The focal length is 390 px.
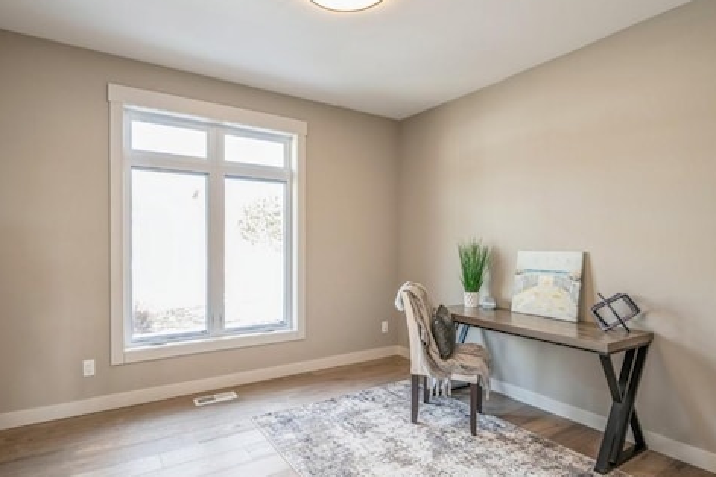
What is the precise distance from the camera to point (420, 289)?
2879 mm

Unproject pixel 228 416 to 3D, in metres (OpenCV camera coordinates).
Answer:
(-0.95, 1.31, 2.77)

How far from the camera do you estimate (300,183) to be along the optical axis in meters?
3.80

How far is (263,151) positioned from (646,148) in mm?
2951

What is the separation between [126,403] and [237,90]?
2734 millimetres

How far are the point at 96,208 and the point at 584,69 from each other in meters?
3.68

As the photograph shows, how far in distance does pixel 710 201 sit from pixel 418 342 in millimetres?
1865

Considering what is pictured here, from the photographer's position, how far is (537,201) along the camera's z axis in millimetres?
3204

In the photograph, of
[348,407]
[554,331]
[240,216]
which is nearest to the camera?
[554,331]

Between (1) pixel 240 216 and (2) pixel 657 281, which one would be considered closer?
(2) pixel 657 281

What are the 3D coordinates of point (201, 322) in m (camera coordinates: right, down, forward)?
(-1.39, 0.75, 3.34)

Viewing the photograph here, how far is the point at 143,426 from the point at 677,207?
371 centimetres

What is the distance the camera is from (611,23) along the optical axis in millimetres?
2650

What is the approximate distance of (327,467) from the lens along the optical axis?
217 cm

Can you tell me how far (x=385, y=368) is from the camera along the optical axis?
398cm

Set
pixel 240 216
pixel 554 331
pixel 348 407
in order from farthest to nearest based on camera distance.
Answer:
pixel 240 216 → pixel 348 407 → pixel 554 331

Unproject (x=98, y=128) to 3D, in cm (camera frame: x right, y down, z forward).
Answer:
(-194, -81, 284)

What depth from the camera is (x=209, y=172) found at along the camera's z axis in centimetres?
335

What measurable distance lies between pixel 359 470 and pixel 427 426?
730 millimetres

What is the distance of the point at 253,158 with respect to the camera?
3641mm

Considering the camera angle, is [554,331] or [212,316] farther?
[212,316]

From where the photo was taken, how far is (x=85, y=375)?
275 centimetres

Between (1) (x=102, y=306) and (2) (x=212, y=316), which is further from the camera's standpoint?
(2) (x=212, y=316)
